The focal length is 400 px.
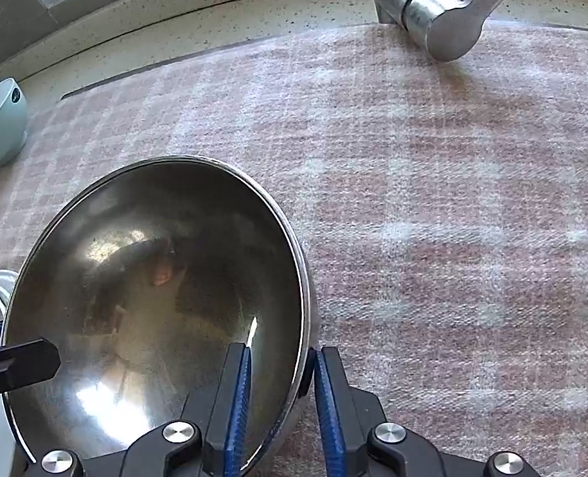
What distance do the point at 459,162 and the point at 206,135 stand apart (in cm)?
16.1

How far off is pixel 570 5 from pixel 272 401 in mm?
424

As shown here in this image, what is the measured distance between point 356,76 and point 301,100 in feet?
0.132

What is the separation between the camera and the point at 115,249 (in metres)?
0.179

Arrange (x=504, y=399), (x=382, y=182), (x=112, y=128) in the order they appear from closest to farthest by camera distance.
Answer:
1. (x=504, y=399)
2. (x=382, y=182)
3. (x=112, y=128)

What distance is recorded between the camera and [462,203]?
0.189m

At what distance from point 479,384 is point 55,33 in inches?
24.52

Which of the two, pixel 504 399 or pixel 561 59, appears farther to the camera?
pixel 561 59

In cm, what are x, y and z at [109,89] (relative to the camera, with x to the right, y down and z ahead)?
(-17.5, -14.5, 33.2)

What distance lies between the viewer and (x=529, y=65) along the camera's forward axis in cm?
21.5

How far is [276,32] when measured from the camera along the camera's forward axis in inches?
13.50

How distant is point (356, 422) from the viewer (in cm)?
8.2

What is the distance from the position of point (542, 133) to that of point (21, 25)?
0.644 metres

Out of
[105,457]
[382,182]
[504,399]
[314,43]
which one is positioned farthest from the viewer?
[314,43]

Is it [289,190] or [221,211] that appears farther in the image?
[289,190]

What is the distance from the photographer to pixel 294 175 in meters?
0.223

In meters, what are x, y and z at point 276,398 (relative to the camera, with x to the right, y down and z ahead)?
(-0.006, 0.056, 0.132)

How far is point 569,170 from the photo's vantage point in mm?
179

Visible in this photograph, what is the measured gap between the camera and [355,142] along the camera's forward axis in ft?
0.726

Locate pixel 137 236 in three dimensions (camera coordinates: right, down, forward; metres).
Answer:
(-0.074, -0.001, 0.179)

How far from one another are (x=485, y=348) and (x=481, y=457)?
5.0 cm

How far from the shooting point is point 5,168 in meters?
0.340

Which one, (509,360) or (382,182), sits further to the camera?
(382,182)
